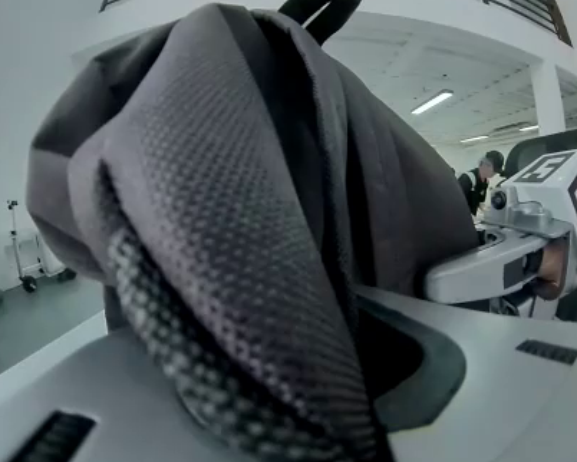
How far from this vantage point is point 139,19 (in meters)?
1.233

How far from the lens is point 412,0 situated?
0.984 m

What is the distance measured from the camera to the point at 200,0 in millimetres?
1160

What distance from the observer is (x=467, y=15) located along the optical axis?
932mm

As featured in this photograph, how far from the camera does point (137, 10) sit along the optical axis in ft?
3.951
